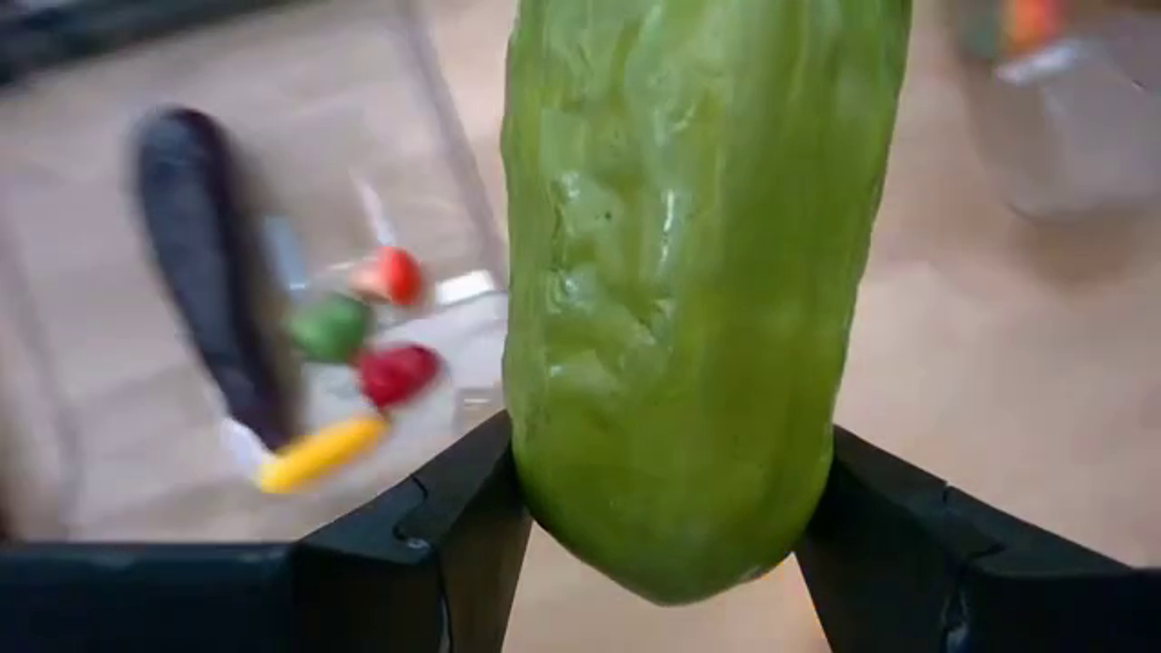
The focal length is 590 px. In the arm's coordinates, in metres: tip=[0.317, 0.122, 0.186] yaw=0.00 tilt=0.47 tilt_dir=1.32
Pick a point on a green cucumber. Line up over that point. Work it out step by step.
Green cucumber: pixel (699, 272)
Going straight down, the gripper lands at: (639, 435)
Offset right in the picture: about -0.003 m
Offset up in the picture: about 0.020 m
Picture right, in the arm's axes = (cos(yaw), sin(yaw)) = (cos(0.00), sin(0.00)) = (1.000, 0.000)
Picture up, in the arm's axes = (-sin(yaw), cos(yaw)) = (0.000, 1.000)
Move = offset right * picture right + offset up * picture up = -0.003 * (1.000, 0.000) + 0.020 * (0.000, 1.000) = (-0.003, 0.020) m
Target = tip + move = (0.317, 0.122) + (-0.003, 0.020) = (0.314, 0.142) m
Length of the move = sqrt((-0.003)^2 + 0.020^2) = 0.02022 m
Lined up to begin with (within 0.02 m)? 0.02022 >= 0.02, so no
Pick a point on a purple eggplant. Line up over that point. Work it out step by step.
Purple eggplant: pixel (202, 263)
Going straight down, the gripper lands at: (639, 435)
Offset right in the picture: about -0.164 m
Offset up in the picture: about 0.067 m
Picture right, in the arm's axes = (cos(yaw), sin(yaw)) = (cos(0.00), sin(0.00)) = (1.000, 0.000)
Picture up, in the arm's axes = (-sin(yaw), cos(yaw)) = (0.000, 1.000)
Move = offset right * picture right + offset up * picture up = -0.164 * (1.000, 0.000) + 0.067 * (0.000, 1.000) = (-0.164, 0.067) m
Target = tip + move = (0.317, 0.122) + (-0.164, 0.067) = (0.153, 0.189) m
Length of the move = sqrt((-0.164)^2 + 0.067^2) = 0.177 m
Lined up to begin with (within 0.02 m)? 0.177 >= 0.02, so no
